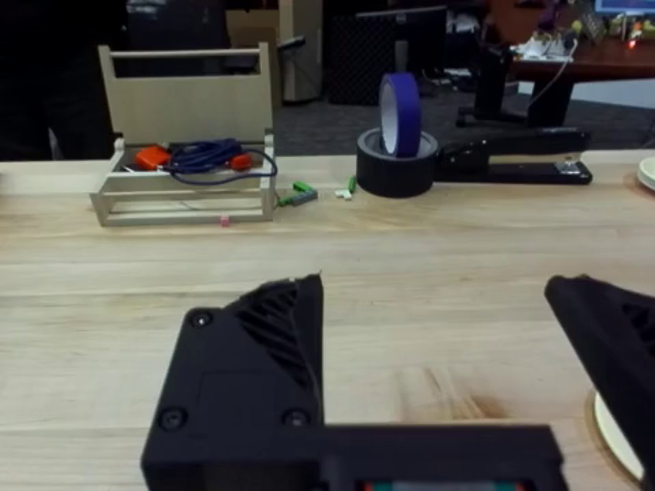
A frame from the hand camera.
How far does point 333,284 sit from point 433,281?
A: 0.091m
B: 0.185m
A
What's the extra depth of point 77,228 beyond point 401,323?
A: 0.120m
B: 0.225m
A
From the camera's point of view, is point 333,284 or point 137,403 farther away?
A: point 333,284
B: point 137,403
A
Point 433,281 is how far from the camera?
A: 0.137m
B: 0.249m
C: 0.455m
C
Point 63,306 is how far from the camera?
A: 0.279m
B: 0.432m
B
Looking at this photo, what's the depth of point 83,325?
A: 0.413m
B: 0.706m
A
